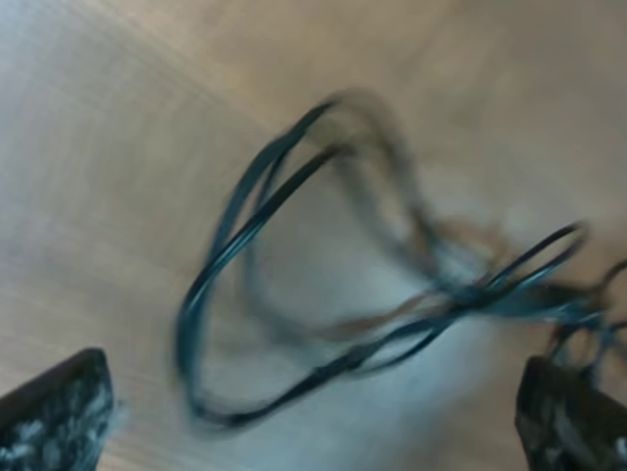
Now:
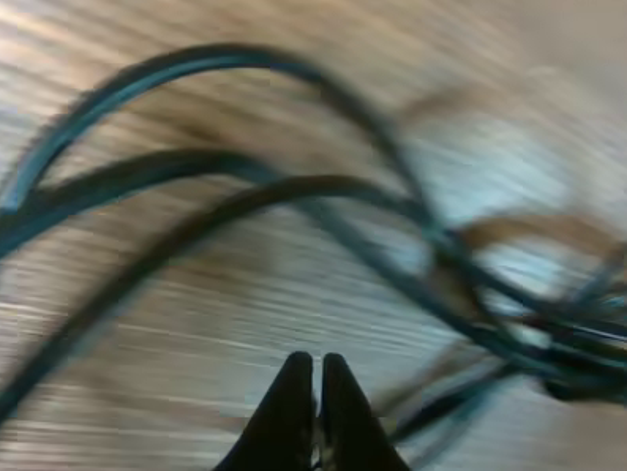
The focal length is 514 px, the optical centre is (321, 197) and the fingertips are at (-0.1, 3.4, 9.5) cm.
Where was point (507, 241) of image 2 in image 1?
[456, 237]
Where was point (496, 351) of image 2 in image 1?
[445, 289]
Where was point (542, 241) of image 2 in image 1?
[476, 243]
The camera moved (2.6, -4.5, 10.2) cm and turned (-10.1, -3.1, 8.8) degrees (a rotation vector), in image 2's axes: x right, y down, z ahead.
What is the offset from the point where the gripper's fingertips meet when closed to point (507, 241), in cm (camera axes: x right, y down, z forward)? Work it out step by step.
Match in image 1: (456, 237)
Lens distortion: small
Without the rotation = (456, 237) rotated by (10.1, 3.1, -8.8) degrees = (485, 123)
Shift in y = 123 - 241 = -118 px
Pixels from centre = 123 - 197 = -74 px
Depth = (focal length * move down - pixels from centre * move ahead) / shift = (514 * (-4.5) - (-74) * 10.2) / (-118) = (-2313 - (-754.8)) / (-118) = -1558.2 / (-118) = 13.2 cm
Right of the camera = (x - centre x) * depth / focal length = (507 - 321) * 13.2 / 514 = 4.8 cm
Down from the camera = (y - centre y) * depth / focal length = (241 - 197) * 13.2 / 514 = 1.1 cm
Offset = (right, down, depth) - fingertips = (4.8, 1.1, 13.2) - (-0.1, 3.4, 9.5) = (4.9, -2.3, 3.7) cm
Between the fingers? no
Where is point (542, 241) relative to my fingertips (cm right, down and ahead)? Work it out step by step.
Match in image 1: (476, 243)
Lens distortion: small
Without the rotation = (476, 243) rotated by (10.1, 3.1, -8.8) degrees = (506, 125)
Shift in y = 125 - 241 = -116 px
Pixels from centre = 125 - 197 = -72 px
Depth = (focal length * move down - pixels from centre * move ahead) / shift = (514 * (-4.5) - (-72) * 10.2) / (-116) = (-2313 - (-734.4)) / (-116) = -1578.6 / (-116) = 13.6 cm
Right of the camera = (x - centre x) * depth / focal length = (542 - 321) * 13.6 / 514 = 5.8 cm
Down from the camera = (y - centre y) * depth / focal length = (241 - 197) * 13.6 / 514 = 1.2 cm
Offset = (right, down, depth) - fingertips = (5.8, 1.2, 13.6) - (-0.1, 3.4, 9.5) = (5.9, -2.2, 4.1) cm
Between the fingers? no
